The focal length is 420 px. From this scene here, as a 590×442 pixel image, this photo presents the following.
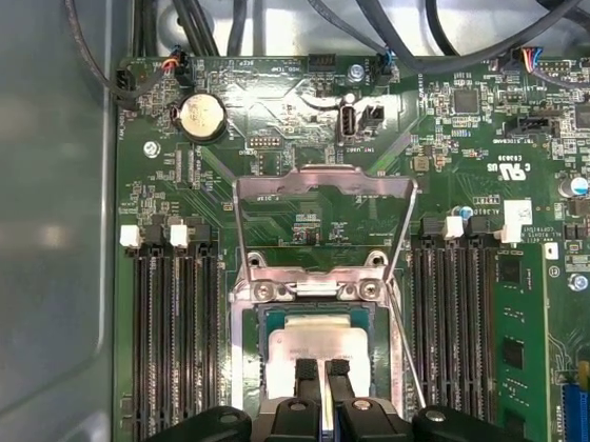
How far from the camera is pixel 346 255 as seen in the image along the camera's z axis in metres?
0.19

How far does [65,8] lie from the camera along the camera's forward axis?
153 mm

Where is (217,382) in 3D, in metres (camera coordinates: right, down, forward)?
(-0.034, 0.071, 0.184)

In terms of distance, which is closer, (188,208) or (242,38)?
(188,208)

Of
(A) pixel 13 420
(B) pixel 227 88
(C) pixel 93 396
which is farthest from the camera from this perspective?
(B) pixel 227 88

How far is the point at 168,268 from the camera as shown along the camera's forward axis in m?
0.18

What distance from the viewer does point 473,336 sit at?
0.18 m

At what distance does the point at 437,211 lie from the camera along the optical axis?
19.1 cm

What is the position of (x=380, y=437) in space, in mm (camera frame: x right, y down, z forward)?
(20, 50, 97)

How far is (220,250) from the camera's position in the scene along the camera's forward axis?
188 millimetres

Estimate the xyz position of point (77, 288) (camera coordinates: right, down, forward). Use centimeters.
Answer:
(-8.4, 2.6, 16.2)

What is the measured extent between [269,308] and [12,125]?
0.12 meters

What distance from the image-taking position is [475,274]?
18.5cm

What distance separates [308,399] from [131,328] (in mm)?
100

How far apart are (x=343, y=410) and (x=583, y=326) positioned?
0.14 metres

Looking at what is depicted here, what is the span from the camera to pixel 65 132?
15.4cm

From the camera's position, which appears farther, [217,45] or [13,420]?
[217,45]

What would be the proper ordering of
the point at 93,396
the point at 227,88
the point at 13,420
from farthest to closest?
the point at 227,88 > the point at 93,396 > the point at 13,420

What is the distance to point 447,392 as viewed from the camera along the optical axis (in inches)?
7.25

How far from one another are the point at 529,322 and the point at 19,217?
18.4 centimetres

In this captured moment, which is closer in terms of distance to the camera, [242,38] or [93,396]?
[93,396]

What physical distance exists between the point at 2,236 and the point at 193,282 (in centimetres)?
8.0

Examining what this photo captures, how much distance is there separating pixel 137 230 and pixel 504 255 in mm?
154
